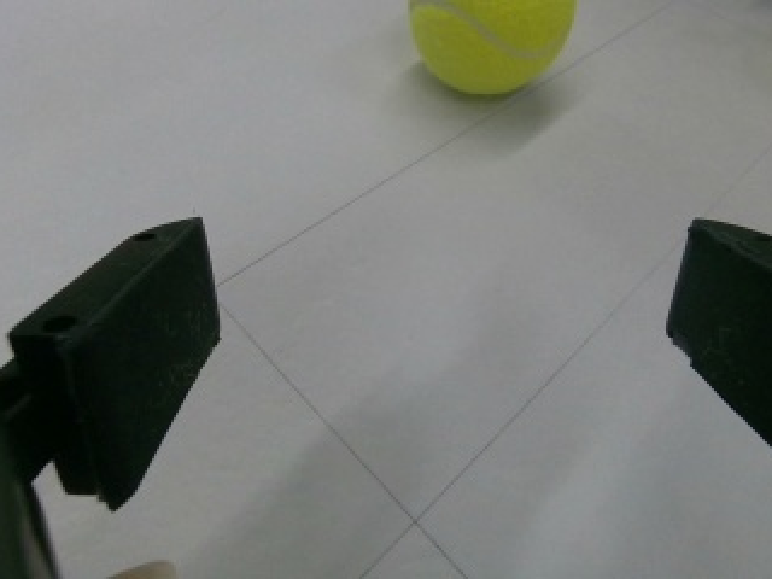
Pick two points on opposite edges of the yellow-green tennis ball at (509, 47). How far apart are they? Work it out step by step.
Actual size ≈ 5.5 cm
Edge pixels: (418, 47), (560, 47)
Apparent size = 560 − 418 = 142 px
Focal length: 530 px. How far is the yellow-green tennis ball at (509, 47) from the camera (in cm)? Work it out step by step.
Depth = focal length × actual size ÷ apparent size = 530 × 5.5 ÷ 142 = 20.5 cm
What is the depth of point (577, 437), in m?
0.145
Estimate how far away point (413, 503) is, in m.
0.132
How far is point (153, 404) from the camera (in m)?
0.076
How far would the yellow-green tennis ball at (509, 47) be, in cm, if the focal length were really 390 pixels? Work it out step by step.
Depth = focal length × actual size ÷ apparent size = 390 × 5.5 ÷ 142 = 15.1 cm
